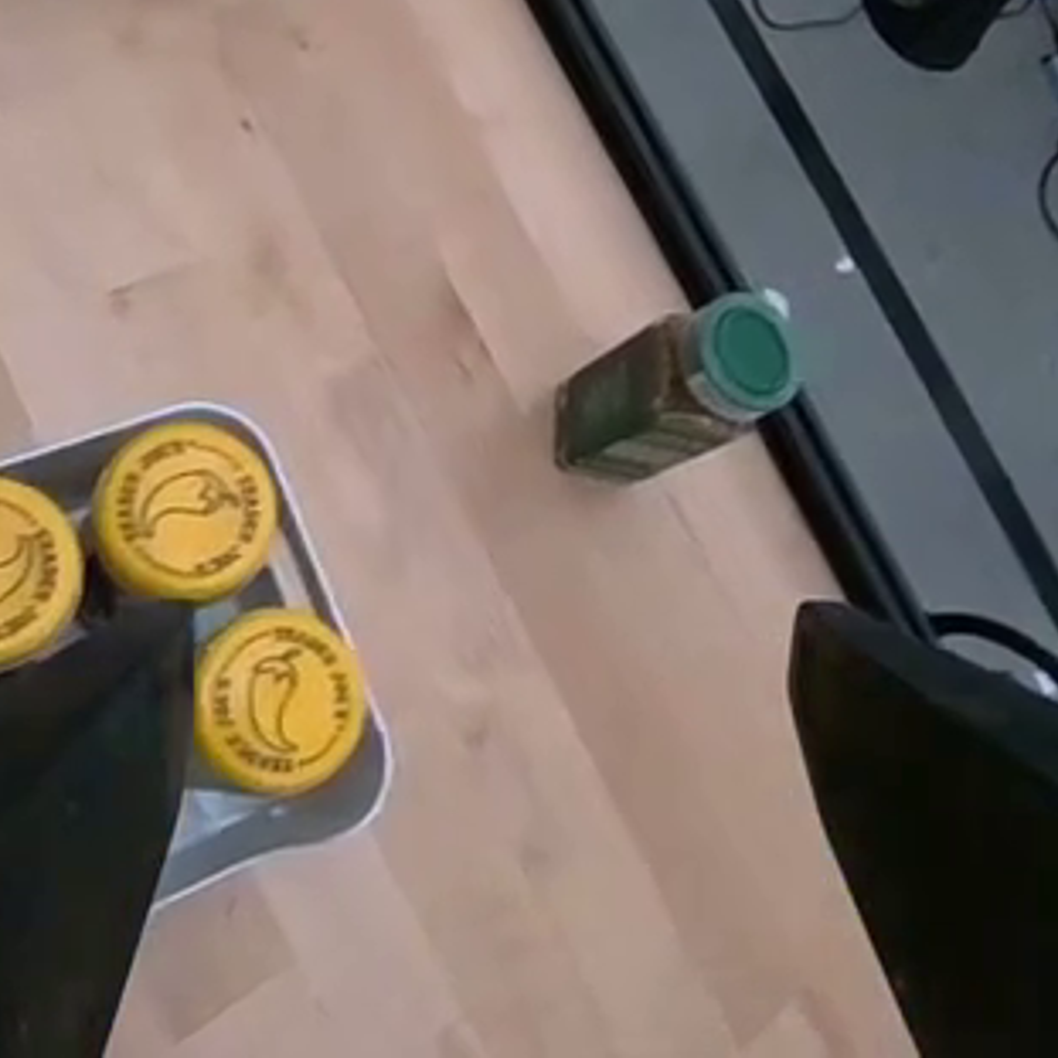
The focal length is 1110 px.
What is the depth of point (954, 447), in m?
1.712
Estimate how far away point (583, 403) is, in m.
0.460
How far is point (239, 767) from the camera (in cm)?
28.6
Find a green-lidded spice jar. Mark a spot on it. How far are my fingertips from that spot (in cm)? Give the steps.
Where the fingertips would meet: at (499, 643), depth: about 10.9 cm
Green-lidded spice jar: at (675, 392), depth: about 40.0 cm
Forward = object depth - fingertip depth = 40.0 - 10.9 = 29.1 cm
Right of the fingertips: about 9.2 cm
Down from the fingertips: about -4.1 cm
Total distance = sqrt(forward^2 + right^2 + down^2) = sqrt(29.1^2 + 9.2^2 + (-4.1)^2) = 30.8 cm
